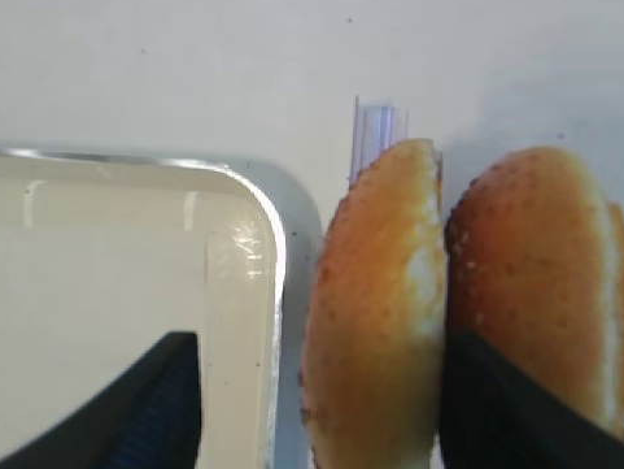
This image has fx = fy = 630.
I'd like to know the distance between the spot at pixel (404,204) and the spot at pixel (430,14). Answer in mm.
113

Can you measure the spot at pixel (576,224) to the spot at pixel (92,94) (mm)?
184

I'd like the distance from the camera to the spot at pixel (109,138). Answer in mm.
241

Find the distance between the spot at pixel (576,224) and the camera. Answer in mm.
126

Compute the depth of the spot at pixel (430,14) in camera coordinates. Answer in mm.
213

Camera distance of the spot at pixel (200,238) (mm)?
231

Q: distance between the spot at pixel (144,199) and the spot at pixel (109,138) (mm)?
28

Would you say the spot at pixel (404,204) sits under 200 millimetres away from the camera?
yes

